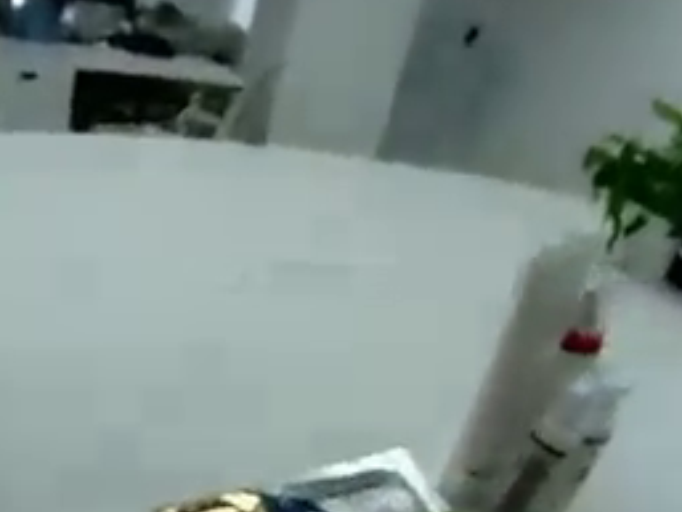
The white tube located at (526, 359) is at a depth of 0.310 m.
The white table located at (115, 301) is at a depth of 0.502 m.
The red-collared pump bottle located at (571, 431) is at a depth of 0.293 m.
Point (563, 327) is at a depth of 0.323 m.
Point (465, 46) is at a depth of 3.506 m.
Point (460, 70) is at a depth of 3.547 m.
